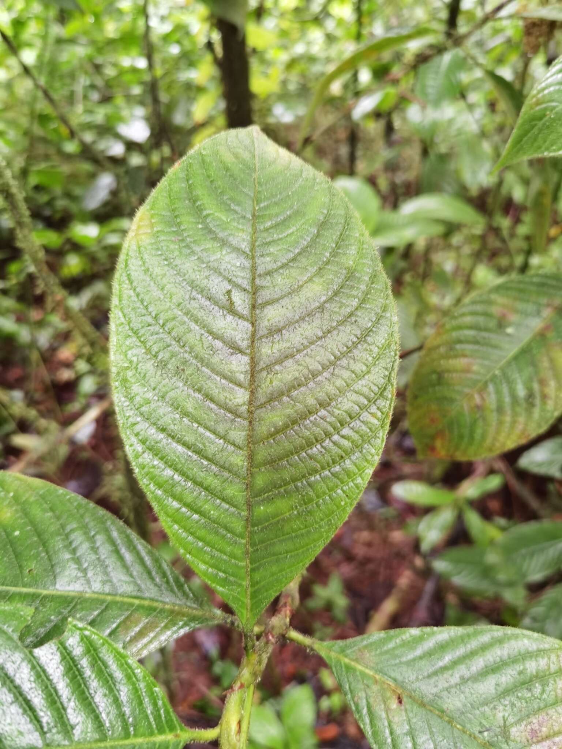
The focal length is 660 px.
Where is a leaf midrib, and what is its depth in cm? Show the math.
Position in the image: (252, 375)
Opposite edges: (248, 618), (252, 131)
Size in the image = sqrt((252 - 248)^2 + (618 - 131)^2) = 487 px
Actual size: about 17.8 cm
Distance from the camera = focal length * actual size / size in the image = 660 * 17.8 / 487 = 24.1 cm
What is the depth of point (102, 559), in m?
0.27
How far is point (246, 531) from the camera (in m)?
0.25
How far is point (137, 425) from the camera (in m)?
0.24
